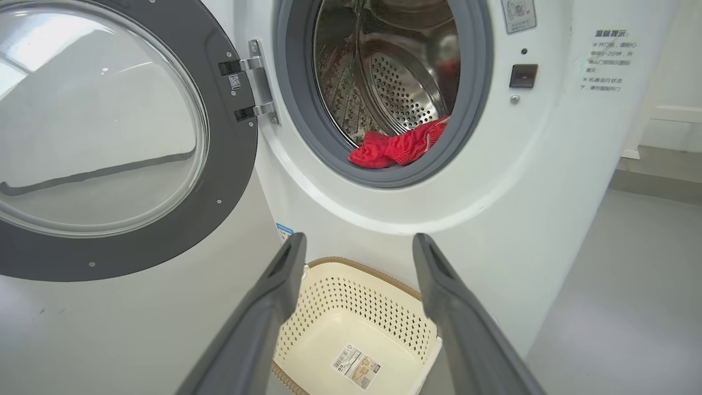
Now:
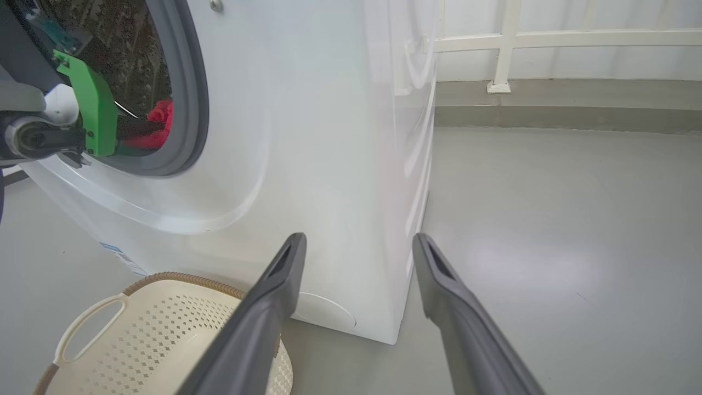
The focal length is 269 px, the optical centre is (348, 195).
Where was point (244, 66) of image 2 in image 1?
[513, 134]
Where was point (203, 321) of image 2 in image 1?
[346, 304]
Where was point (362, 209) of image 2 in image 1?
[567, 240]
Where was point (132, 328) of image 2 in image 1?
[303, 293]
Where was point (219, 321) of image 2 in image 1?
[361, 306]
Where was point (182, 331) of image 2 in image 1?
[327, 307]
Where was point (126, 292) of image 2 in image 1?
[309, 264]
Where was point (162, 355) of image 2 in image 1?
[312, 322]
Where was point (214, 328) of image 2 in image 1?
[353, 311]
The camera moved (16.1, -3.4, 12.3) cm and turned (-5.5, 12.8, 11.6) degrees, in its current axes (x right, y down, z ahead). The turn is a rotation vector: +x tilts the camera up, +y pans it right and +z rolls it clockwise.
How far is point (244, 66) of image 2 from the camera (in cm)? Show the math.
In image 1: (513, 134)
Lens distortion: small
With the camera's turn undone = (513, 134) rotated by (5.5, -12.8, -11.6) degrees = (427, 89)
Disparity in x = 427 - 244 = 183 px
Pixels from centre = 427 - 348 = 79 px
Depth = (focal length × move right - pixels from centre × move ahead) / disparity = (269 × 16.1 - 79 × 12.3) / 183 = (4330.9 - 971.7) / 183 = 3359.2 / 183 = 18.4 cm
